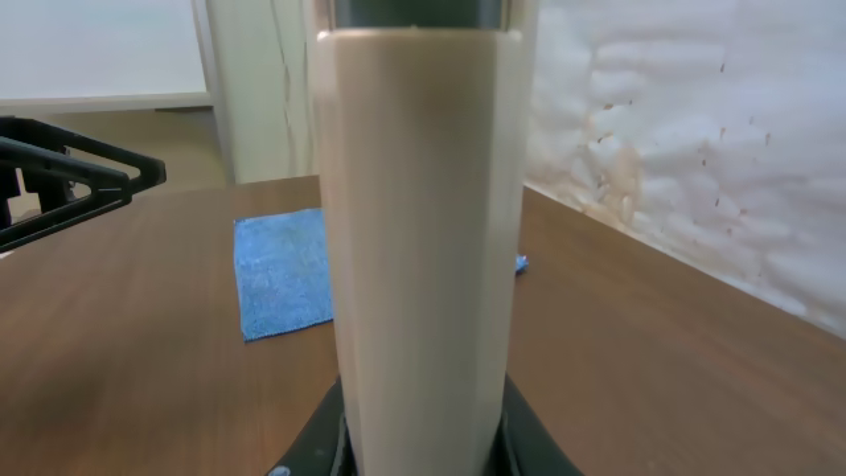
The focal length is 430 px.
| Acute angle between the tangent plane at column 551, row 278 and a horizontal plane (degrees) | 0 degrees |
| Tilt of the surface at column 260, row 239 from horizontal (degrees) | 1 degree |
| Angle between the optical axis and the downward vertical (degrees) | 65 degrees |
